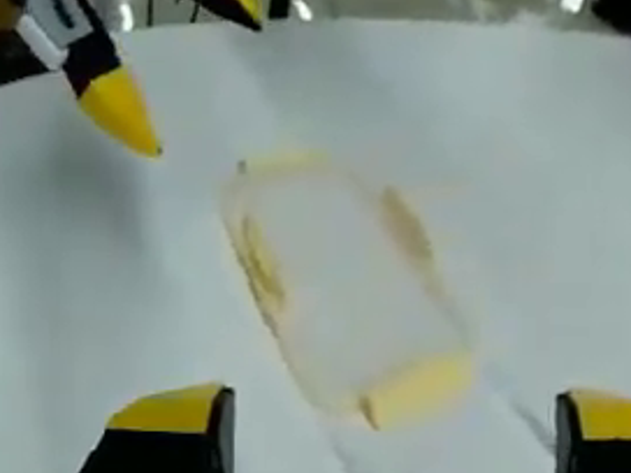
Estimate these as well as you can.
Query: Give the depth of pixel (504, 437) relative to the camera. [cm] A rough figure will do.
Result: 24 centimetres
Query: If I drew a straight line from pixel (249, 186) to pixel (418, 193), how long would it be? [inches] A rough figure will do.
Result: 5 inches
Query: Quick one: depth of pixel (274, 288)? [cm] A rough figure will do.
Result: 25 centimetres
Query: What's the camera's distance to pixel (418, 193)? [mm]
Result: 358 millimetres
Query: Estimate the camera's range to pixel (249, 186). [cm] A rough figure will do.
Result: 34 centimetres
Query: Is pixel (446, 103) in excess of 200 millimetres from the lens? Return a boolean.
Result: true
